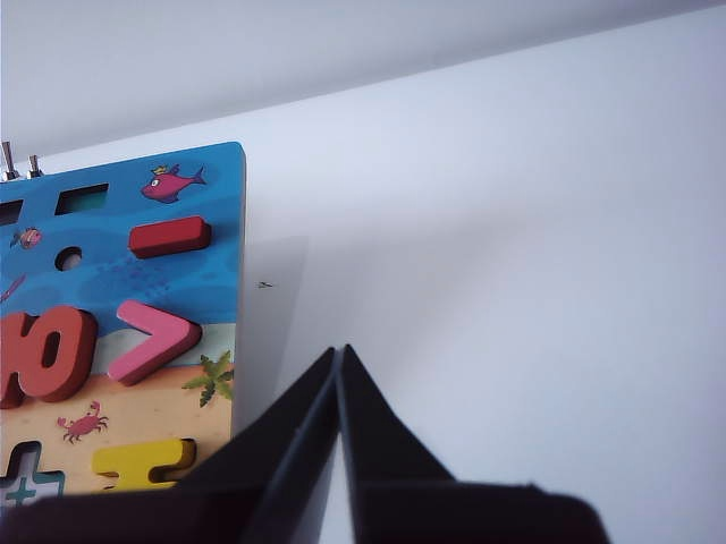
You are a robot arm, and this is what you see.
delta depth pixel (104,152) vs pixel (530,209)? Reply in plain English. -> Approximately 0.244 metres.
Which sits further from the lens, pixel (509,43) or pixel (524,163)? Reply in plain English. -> The farther one is pixel (509,43).
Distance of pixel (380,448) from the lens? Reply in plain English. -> Pixel (380,448) sits about 0.090 metres away.
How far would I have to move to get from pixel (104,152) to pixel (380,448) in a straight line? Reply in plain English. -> It comes to 0.552 metres.
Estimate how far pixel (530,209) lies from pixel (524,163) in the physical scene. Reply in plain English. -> Around 0.047 metres.
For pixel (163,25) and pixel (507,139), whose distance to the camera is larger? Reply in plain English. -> That would be pixel (163,25).
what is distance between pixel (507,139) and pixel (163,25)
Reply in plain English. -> Roughly 0.345 metres.
